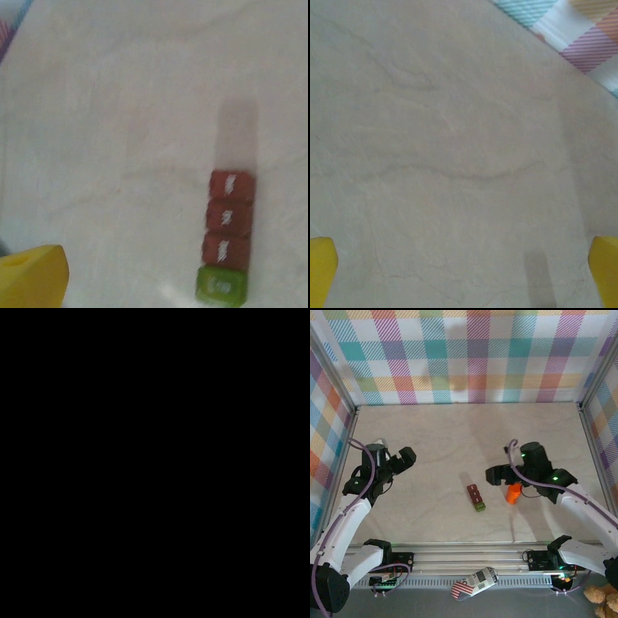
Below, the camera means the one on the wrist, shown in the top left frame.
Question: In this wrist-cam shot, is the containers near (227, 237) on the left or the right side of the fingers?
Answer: Right.

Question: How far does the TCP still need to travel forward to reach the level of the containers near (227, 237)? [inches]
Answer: 5.3 in.

